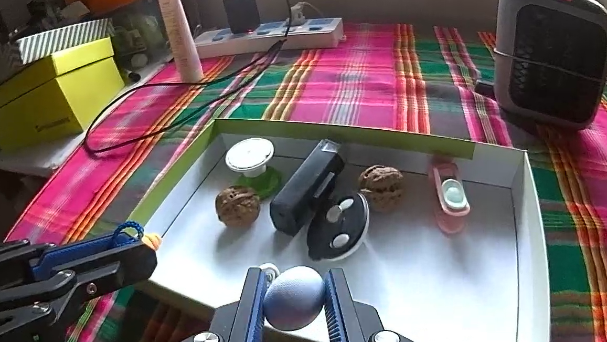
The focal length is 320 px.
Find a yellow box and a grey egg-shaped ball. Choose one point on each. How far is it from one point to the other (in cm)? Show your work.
Yellow box: at (59, 94), depth ≈ 35.3 cm
Grey egg-shaped ball: at (292, 303), depth ≈ 10.7 cm
Gap across the image ≈ 37.5 cm
Depth gap = 35.3 - 10.7 = 24.6 cm
Total distance = √(gap across the image² + depth gap²) = √(37.5² + 24.6²) = 44.8 cm
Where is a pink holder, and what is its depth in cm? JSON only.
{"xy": [452, 208], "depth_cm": 17.0}
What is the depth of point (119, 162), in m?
0.31
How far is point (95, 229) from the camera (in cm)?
24.6
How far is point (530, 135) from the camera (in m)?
0.23
